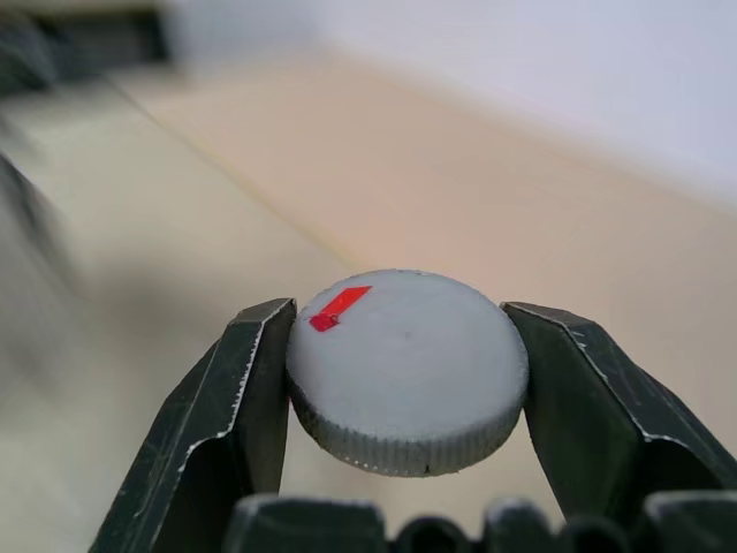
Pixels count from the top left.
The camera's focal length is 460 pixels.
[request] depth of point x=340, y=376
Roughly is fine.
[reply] Roughly 8 cm.
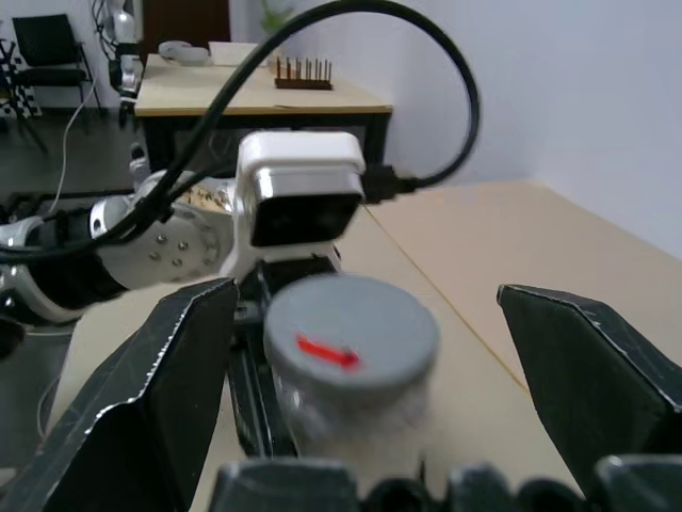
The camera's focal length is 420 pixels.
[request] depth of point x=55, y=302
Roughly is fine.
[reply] Roughly 25 cm.
